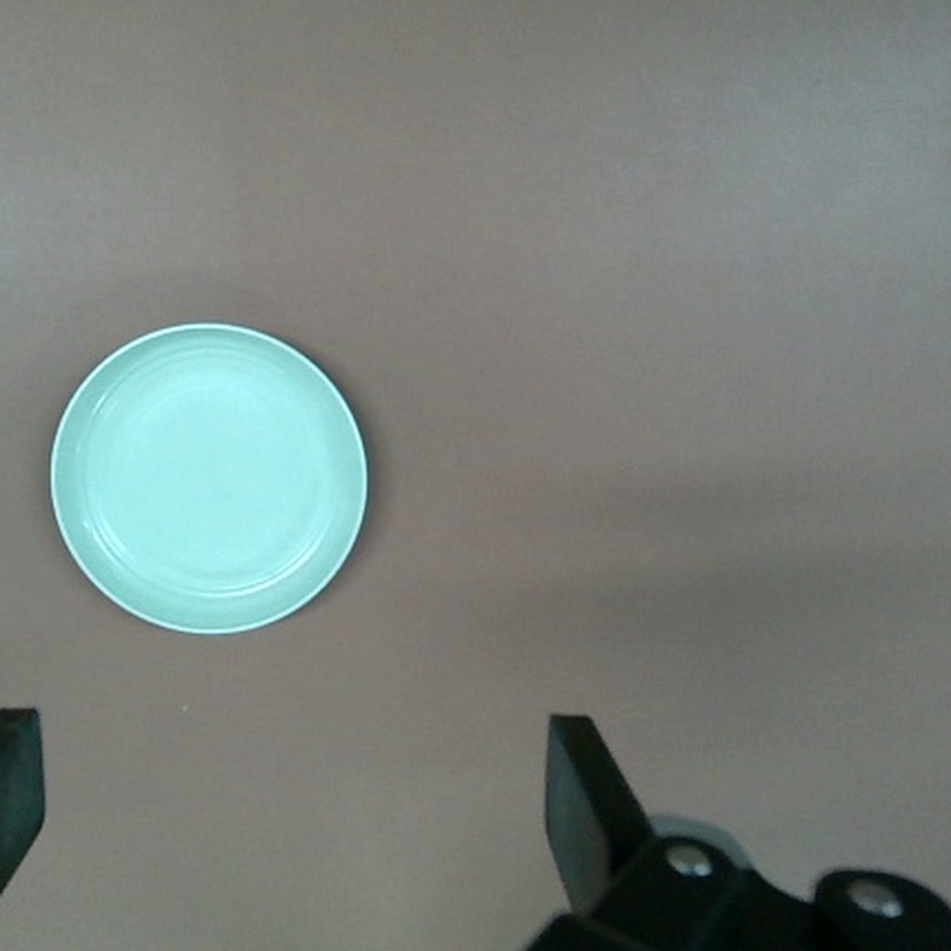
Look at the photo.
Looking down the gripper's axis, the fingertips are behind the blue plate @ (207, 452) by 15.7 inches.
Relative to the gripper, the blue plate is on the left.
